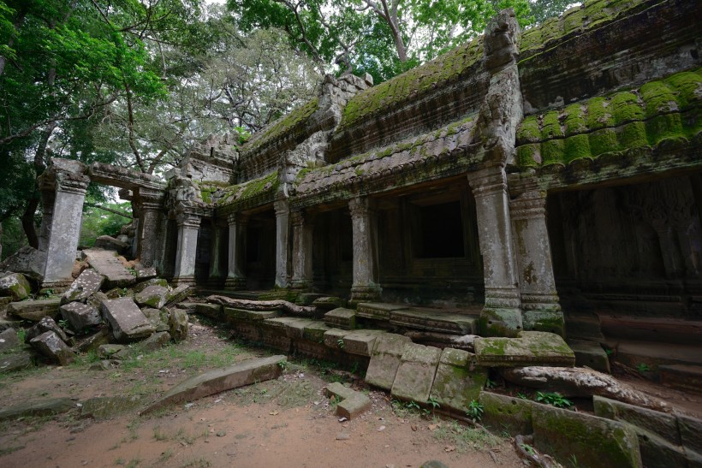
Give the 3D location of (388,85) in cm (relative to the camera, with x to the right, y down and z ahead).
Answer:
(98, -391, 776)

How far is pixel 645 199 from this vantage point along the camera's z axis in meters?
5.45

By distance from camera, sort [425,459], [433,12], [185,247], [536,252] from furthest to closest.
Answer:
[433,12] → [185,247] → [536,252] → [425,459]

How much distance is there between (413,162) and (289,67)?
17143 mm

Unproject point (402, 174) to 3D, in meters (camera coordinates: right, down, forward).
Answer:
(0.84, -0.97, 4.74)

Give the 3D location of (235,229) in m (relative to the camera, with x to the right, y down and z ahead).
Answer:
(-3.35, -0.12, 8.55)

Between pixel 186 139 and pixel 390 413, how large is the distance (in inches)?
720

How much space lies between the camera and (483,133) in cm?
397

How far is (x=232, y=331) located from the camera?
661cm

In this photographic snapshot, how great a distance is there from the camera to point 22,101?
11.9m

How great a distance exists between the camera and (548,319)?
3643 millimetres

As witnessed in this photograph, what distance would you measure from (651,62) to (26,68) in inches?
755

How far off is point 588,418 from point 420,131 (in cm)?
551

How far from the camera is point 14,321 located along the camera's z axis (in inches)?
237

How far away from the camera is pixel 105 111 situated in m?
14.1

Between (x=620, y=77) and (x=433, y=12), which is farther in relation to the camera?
(x=433, y=12)

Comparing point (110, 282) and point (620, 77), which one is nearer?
point (620, 77)

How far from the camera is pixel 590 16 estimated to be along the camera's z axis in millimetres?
4941

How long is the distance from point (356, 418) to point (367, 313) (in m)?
1.69

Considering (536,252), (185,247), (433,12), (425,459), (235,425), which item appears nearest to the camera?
(425,459)

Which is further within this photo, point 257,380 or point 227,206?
point 227,206

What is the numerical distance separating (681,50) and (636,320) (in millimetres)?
4136

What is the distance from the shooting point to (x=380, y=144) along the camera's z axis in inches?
277
